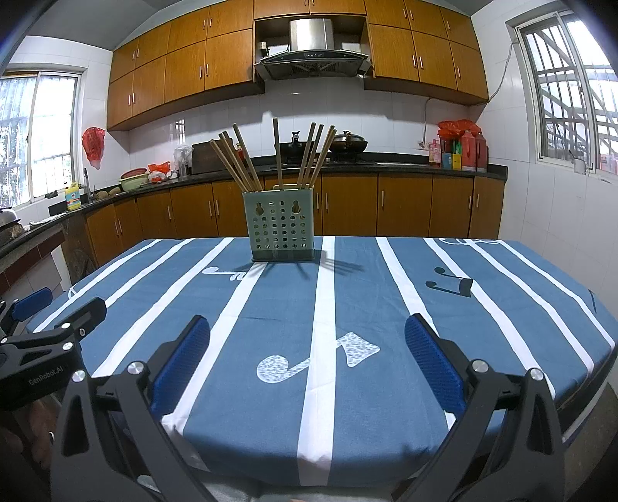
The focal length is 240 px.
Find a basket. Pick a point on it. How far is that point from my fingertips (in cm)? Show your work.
Where the fingertips would meet: at (310, 317), depth ≈ 12.9 cm
Basket: at (280, 216), depth ≈ 43.7 cm
Ahead = object depth − fingertip depth = 43.7 − 12.9 = 30.8 cm
Right of the fingertips ≈ -5.3 cm
Down from the fingertips ≈ -10.2 cm
Straight-line distance = √(ahead² + right² + down²) = √(30.8² + (-5.3)² + (-10.2)²) = 32.9 cm
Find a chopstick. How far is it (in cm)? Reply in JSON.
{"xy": [308, 147], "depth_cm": 35.6}
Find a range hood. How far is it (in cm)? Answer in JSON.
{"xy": [312, 55], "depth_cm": 125.2}
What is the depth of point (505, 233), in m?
1.472
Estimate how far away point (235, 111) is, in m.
1.810
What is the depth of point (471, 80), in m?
1.259
